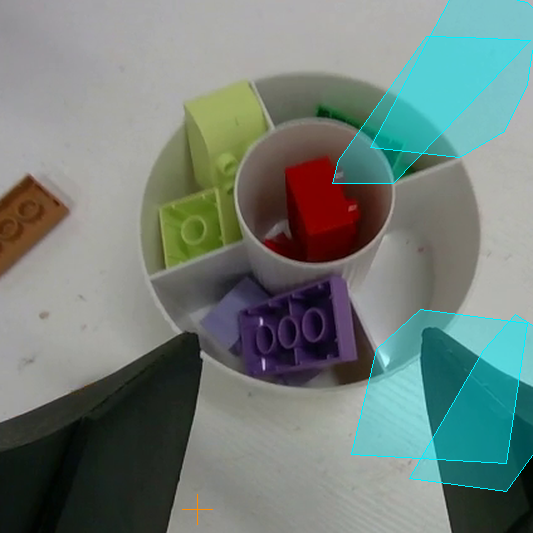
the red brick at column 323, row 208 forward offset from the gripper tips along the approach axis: 67 millimetres
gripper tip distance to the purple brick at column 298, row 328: 49 millimetres
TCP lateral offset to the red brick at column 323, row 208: 4 millimetres to the right
